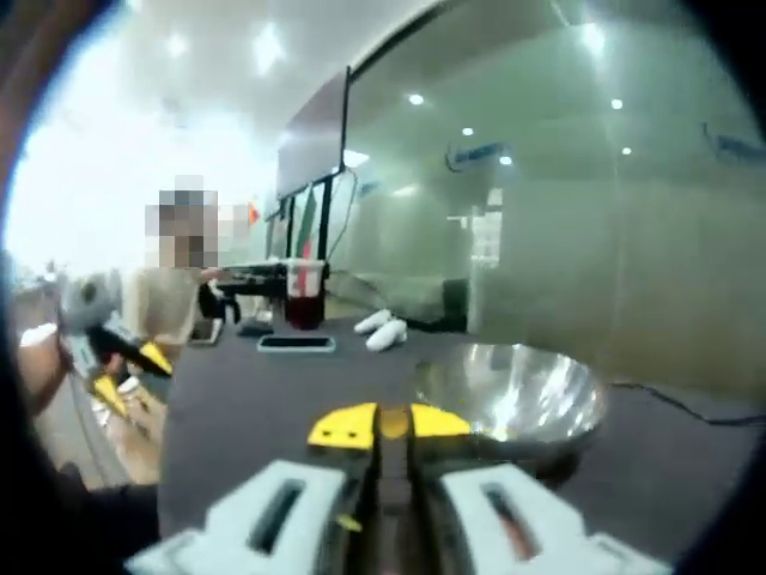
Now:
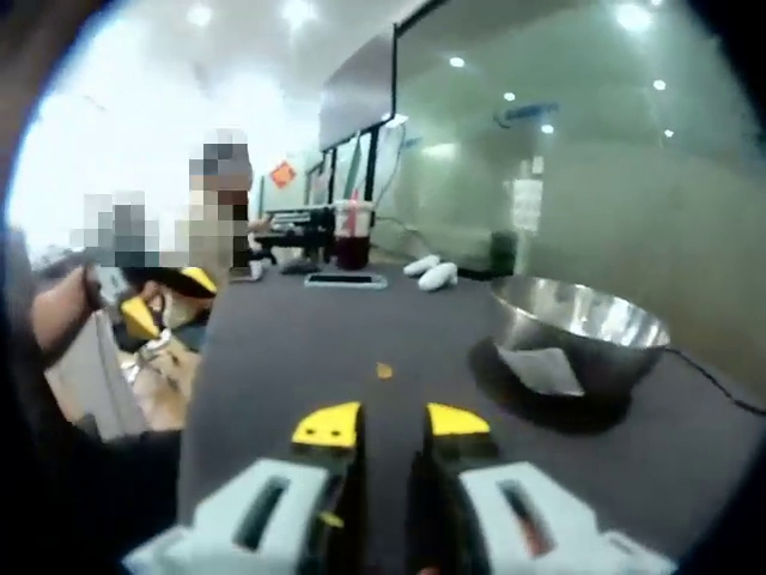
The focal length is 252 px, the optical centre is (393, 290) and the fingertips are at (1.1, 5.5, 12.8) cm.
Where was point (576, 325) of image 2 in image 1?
[512, 392]
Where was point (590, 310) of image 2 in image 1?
[528, 376]
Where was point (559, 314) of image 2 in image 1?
[495, 382]
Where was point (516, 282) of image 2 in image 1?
[447, 356]
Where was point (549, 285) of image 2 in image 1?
[483, 353]
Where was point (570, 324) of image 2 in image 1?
[506, 391]
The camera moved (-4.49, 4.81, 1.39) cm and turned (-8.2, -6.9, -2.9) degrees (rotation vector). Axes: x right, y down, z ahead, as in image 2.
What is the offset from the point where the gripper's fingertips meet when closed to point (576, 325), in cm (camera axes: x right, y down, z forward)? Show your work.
Same point in image 1: (512, 392)
Lens distortion: too large to triangulate
Depth ≈ 22.6 cm
Right of the camera ≈ 20.4 cm
Down from the camera ≈ 3.9 cm
From the fingertips = (right, down, depth) - fingertips = (20.4, 3.9, 22.6) - (1.1, 5.5, 12.8) = (19.3, -1.6, 9.8) cm
If I closed now, would that point be between the fingertips? no
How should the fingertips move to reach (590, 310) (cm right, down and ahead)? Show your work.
Same point in image 1: (528, 376)
Lens distortion: too large to triangulate
Depth ≈ 22.2 cm
Right of the camera ≈ 22.4 cm
Down from the camera ≈ 2.3 cm
From the fingertips = (right, down, depth) - fingertips = (22.4, 2.3, 22.2) - (1.1, 5.5, 12.8) = (21.3, -3.2, 9.4) cm
If I closed now, would that point be between the fingertips? no
